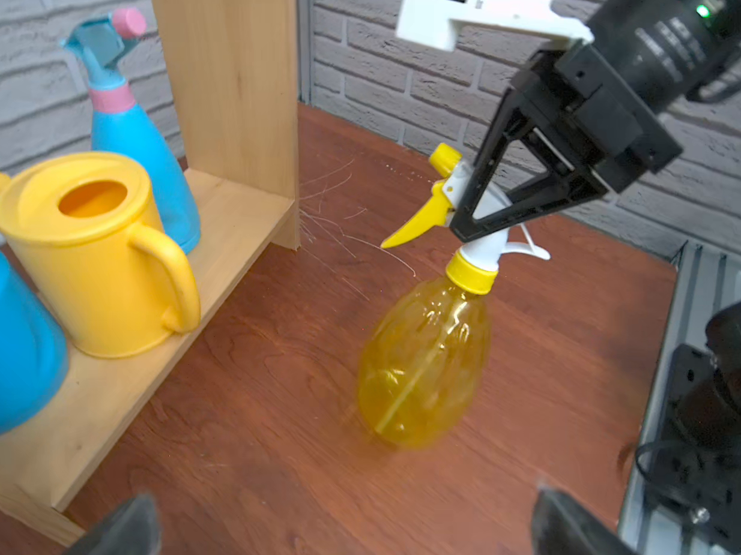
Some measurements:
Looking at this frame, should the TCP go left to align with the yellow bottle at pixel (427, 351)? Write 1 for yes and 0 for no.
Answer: 0
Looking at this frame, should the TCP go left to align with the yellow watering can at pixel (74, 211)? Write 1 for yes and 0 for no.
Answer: 1
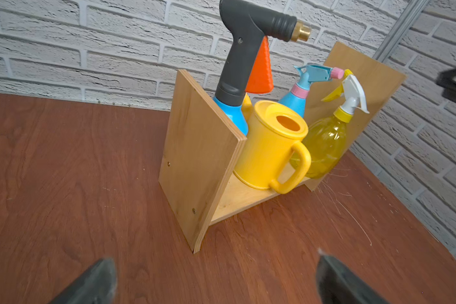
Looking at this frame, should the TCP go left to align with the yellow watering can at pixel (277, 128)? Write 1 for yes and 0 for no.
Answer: 0
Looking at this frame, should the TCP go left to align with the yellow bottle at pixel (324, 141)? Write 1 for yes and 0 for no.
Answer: 0
